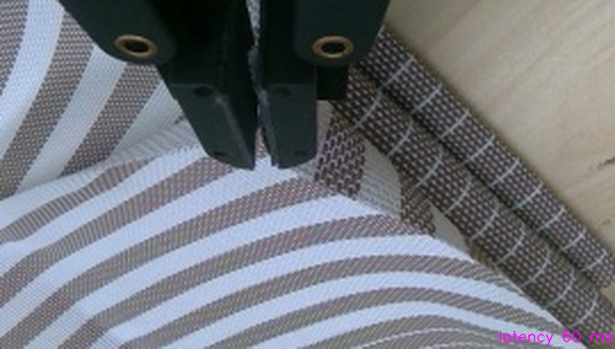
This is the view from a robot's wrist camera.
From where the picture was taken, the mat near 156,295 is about 242 millimetres away.
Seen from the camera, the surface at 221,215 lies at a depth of 201 millimetres.
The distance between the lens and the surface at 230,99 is 82 millimetres.
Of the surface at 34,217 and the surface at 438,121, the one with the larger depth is the surface at 34,217.
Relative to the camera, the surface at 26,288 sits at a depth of 252 millimetres.
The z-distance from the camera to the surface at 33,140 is 197 millimetres.
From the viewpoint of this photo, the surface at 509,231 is 160 millimetres away.
